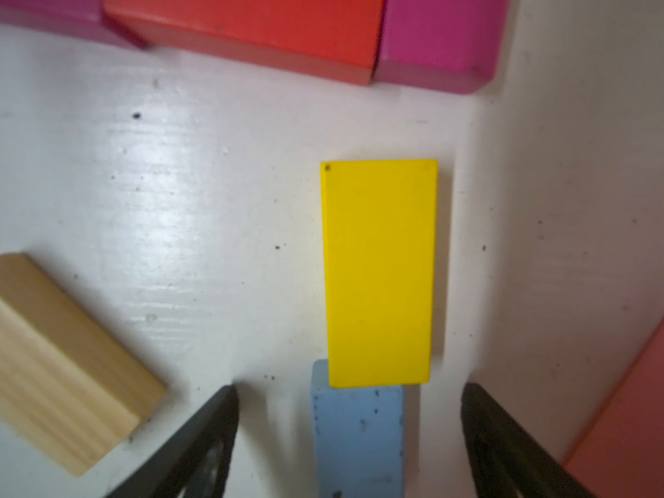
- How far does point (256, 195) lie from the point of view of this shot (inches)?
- The depth is 3.3 in.
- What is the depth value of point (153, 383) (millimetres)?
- The camera is 97 mm from point (153, 383).
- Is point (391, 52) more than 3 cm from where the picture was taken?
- Yes
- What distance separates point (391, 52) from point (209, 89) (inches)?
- The distance is about 1.9 in.
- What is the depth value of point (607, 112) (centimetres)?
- Close to 8.1 cm.
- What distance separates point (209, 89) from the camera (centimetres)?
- About 7.7 cm from the camera.
